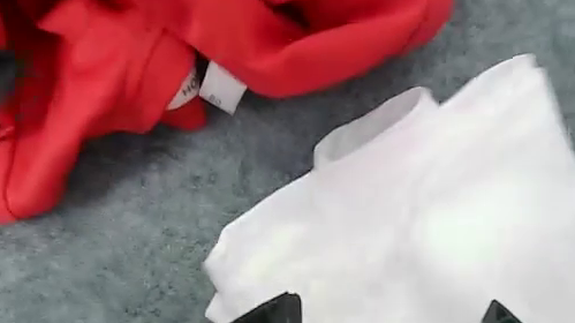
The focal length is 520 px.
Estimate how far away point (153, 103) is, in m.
0.173
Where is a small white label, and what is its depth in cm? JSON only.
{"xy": [221, 89], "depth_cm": 18.0}
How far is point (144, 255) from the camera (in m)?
0.208
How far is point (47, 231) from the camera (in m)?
0.204
